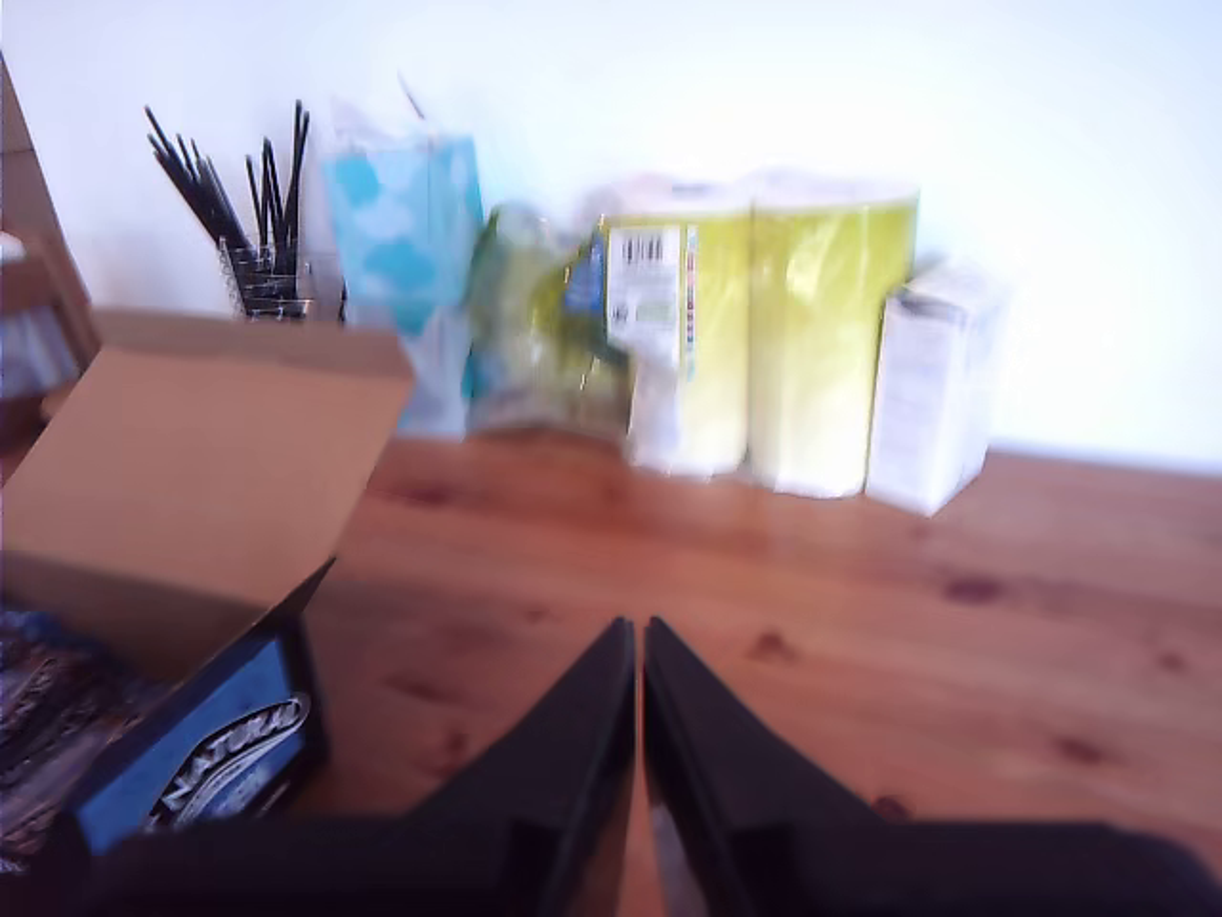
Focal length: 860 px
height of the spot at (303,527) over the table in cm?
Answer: 11.1 centimeters
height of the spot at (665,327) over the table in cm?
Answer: 13.3 centimeters
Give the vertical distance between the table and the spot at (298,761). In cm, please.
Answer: 1.6 centimeters
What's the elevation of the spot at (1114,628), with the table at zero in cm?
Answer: 0.0 centimeters
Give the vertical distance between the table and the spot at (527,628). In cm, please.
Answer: 0.0 centimeters
